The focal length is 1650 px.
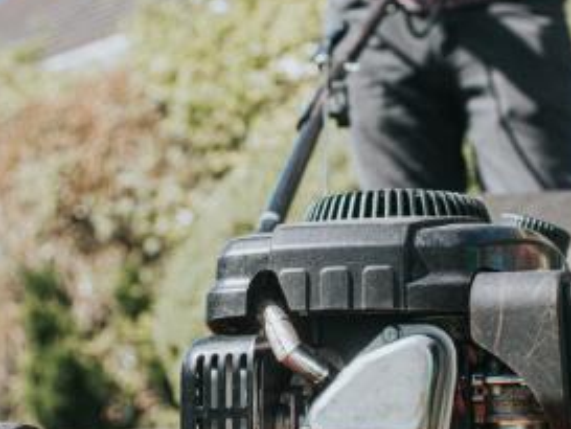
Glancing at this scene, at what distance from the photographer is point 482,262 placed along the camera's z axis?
2.25 meters

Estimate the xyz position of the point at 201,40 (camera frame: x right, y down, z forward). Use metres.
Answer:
(-0.37, -0.76, 7.31)

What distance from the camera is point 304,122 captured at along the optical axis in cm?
306

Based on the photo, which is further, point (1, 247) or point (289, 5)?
point (1, 247)

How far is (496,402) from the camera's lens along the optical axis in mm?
2283

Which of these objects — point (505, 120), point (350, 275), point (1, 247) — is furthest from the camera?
point (1, 247)

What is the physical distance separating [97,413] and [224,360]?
5.50 meters

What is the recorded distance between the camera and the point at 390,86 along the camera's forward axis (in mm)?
3356

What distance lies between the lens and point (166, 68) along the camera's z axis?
7510 millimetres

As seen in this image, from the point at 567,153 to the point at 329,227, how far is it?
1.13 m

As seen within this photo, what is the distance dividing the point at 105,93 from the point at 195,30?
70cm

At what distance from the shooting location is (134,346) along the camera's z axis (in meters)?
7.46

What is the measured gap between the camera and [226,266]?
2.34 metres

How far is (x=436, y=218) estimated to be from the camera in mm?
2279

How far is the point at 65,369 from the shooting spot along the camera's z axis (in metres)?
7.61

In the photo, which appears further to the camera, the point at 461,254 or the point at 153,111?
the point at 153,111

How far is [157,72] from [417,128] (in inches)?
170

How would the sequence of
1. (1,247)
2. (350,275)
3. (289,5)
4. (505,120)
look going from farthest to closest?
(1,247) > (289,5) > (505,120) > (350,275)

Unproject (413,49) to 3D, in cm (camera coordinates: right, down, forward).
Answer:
(26, -33, 334)

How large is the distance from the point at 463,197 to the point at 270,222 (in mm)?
352

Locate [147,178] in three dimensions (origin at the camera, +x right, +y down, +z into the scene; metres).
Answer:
(-0.62, -0.16, 7.51)

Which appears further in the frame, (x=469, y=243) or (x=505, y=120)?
(x=505, y=120)

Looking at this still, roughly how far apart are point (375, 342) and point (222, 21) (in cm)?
514
